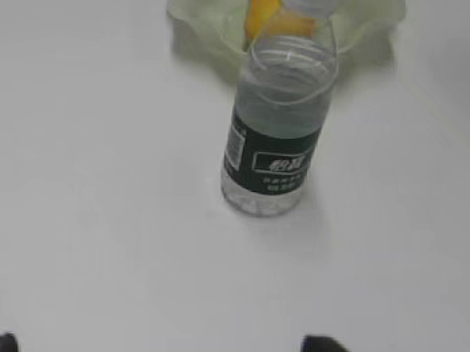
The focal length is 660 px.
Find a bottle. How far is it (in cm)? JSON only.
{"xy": [289, 74], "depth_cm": 37.1}
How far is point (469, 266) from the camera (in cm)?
43.0
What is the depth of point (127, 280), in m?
0.416
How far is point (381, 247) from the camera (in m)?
0.440
